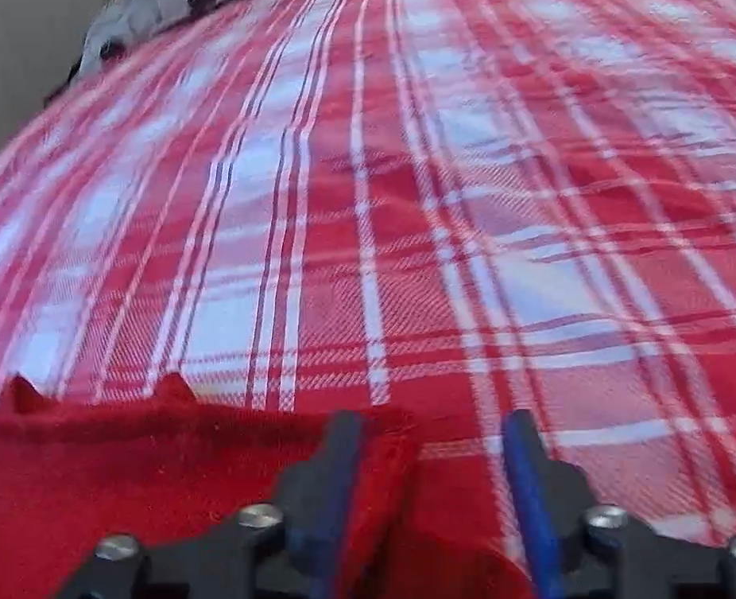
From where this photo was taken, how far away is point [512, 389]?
19 cm

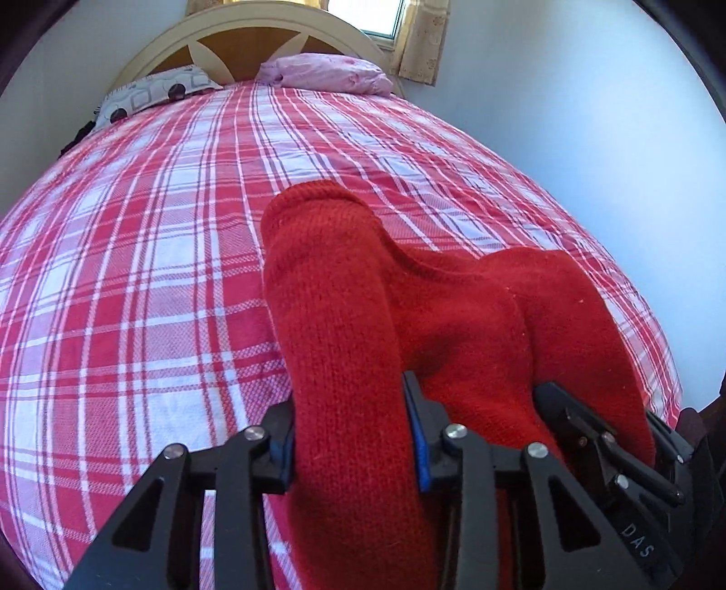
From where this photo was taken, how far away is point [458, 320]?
14 cm

